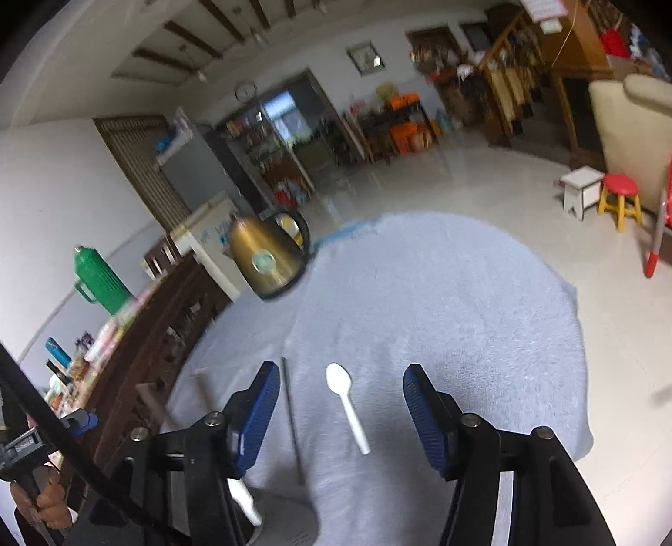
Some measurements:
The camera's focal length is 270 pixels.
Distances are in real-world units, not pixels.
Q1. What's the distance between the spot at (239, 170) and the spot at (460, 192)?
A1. Looks like 8.0 ft.

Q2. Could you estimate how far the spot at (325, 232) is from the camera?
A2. Close to 8.6 ft.

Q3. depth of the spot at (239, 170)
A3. Roughly 9.6 ft.

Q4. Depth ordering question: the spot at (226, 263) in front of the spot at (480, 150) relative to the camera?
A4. Yes.

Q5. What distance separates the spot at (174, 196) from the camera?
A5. That's 8.3 ft.

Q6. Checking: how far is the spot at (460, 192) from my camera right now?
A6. That's 6.3 ft.

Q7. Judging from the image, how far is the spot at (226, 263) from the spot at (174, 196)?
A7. It comes to 4.7 ft.

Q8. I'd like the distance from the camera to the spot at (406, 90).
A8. Maybe 11.8 ft.

